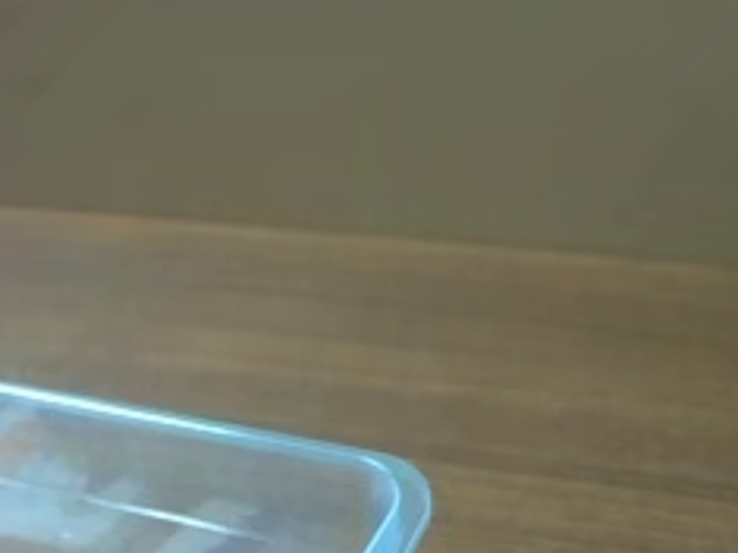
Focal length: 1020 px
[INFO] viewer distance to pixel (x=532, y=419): 45.7 cm
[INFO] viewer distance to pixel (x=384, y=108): 61.9 cm
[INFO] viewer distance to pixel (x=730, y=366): 48.9 cm
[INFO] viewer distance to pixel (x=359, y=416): 47.0 cm
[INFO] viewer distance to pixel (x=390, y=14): 59.3 cm
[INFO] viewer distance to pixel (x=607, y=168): 59.0 cm
